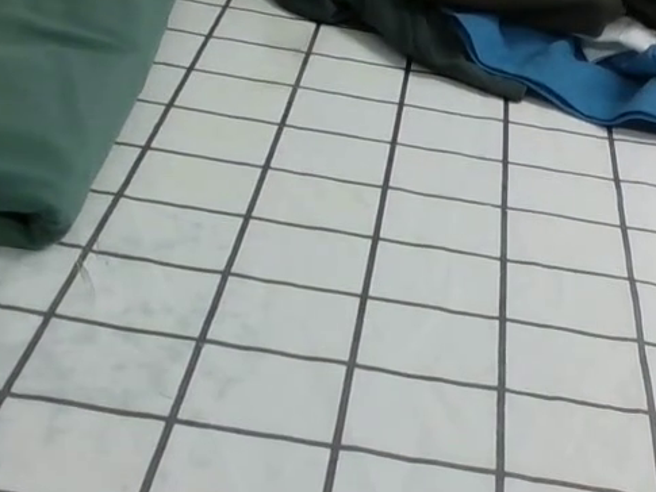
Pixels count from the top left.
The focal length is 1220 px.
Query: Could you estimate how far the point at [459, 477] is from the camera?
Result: 0.342 metres.
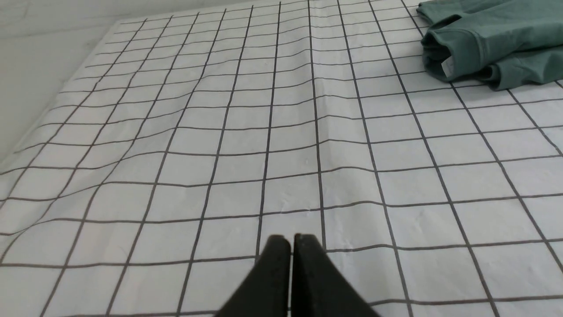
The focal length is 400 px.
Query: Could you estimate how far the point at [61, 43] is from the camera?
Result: 0.666 metres.
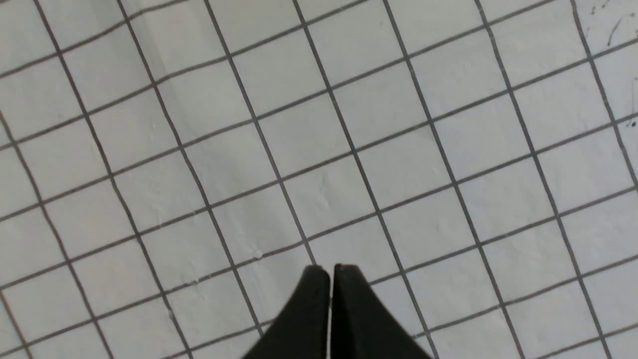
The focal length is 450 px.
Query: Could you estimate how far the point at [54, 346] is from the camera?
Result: 0.292 metres.
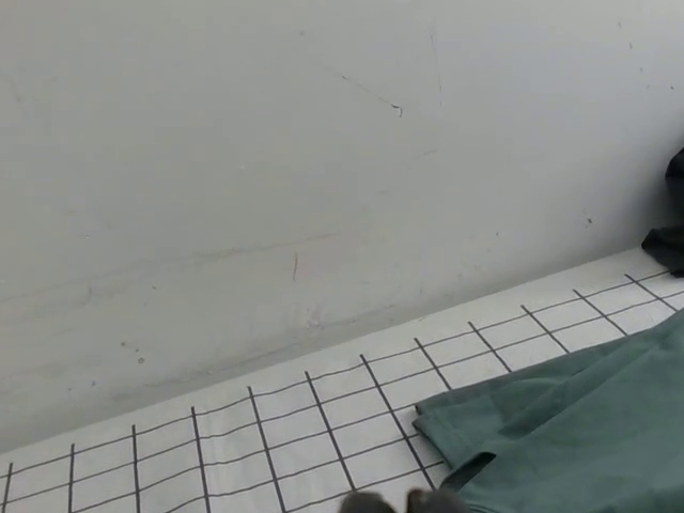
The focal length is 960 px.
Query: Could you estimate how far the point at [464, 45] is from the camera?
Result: 0.774 metres.
